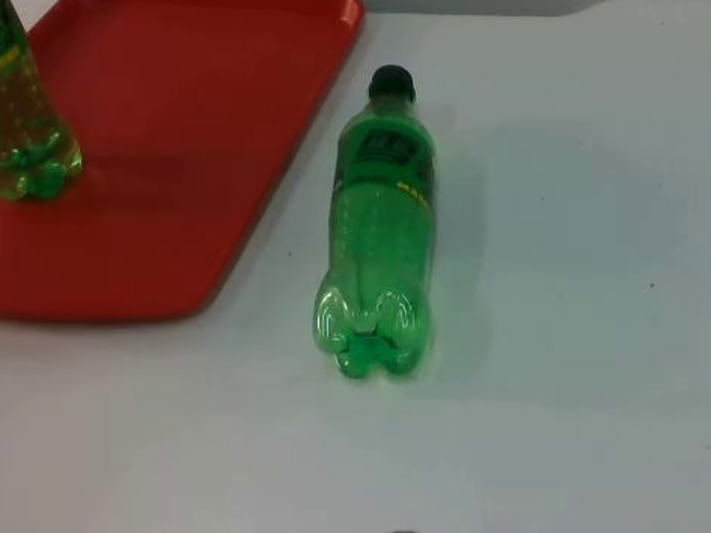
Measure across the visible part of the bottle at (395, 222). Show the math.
Real size ~ 6.0 cm
Opposite edges: (329, 219), (435, 224)
Size in the image = sqrt((435 - 329)**2 + (224 - 219)**2) = 106 px
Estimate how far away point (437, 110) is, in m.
0.650
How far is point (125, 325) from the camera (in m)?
0.535
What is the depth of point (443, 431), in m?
0.471
